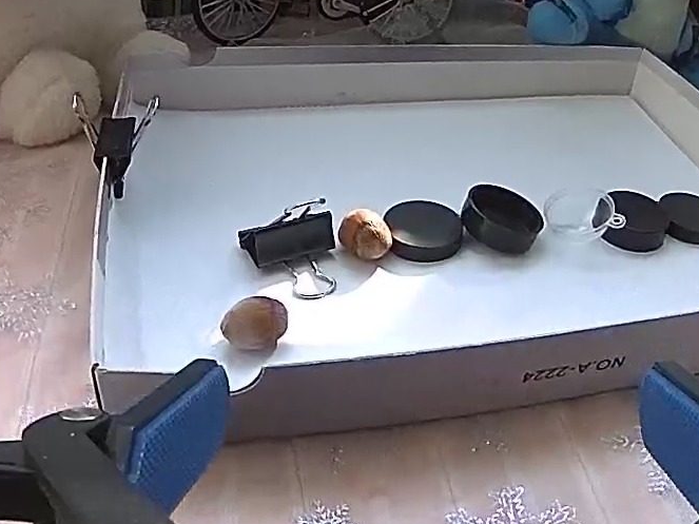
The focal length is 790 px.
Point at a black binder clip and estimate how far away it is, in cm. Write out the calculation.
Pixel: (287, 244)
Edge pixels: (279, 218), (317, 297)
Span in the image = √((317 - 279)² + (297 - 218)²) = 88 px
Actual span ≈ 3.4 cm
Distance = focal length × actual span / span in the image = 790 × 3.4 / 88 = 30.5 cm
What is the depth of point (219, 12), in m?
0.481
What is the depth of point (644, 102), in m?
0.465
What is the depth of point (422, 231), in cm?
32.0
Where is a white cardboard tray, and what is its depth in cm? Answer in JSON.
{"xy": [549, 361], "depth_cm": 24.5}
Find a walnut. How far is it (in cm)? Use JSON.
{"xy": [364, 232], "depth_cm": 30.3}
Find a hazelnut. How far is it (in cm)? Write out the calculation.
Pixel: (252, 324)
Edge pixels: (237, 352), (271, 297)
Span in the image = √((271 - 237)² + (352 - 297)²) = 65 px
Actual span ≈ 2.2 cm
Distance = focal length × actual span / span in the image = 790 × 2.2 / 65 = 26.7 cm
